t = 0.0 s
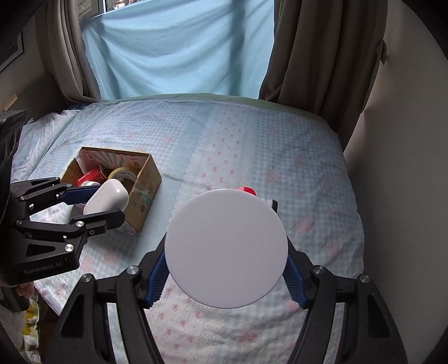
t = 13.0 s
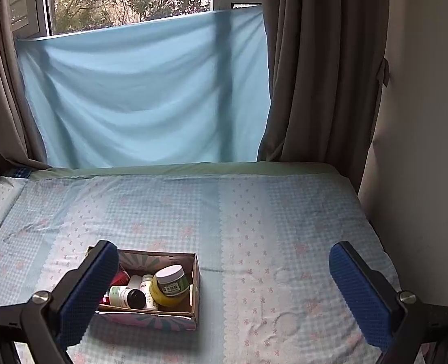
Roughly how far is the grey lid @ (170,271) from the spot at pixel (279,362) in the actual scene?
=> ~348 millimetres
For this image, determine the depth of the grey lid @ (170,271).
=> ~567 millimetres
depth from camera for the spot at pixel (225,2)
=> ~822 millimetres
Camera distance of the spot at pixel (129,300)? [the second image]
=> ~521 millimetres
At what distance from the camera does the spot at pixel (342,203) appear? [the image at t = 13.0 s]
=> ~856 millimetres
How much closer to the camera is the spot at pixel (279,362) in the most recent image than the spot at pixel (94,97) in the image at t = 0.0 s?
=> 457 millimetres
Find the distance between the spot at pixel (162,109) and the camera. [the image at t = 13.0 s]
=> ~1154 millimetres
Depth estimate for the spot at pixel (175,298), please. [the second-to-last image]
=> ~307 millimetres
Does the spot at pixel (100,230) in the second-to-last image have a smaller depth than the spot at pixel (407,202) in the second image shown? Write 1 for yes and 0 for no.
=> 1
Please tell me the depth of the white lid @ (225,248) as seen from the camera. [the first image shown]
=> ~82 millimetres
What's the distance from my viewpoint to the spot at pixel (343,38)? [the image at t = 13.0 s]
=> ~690 millimetres
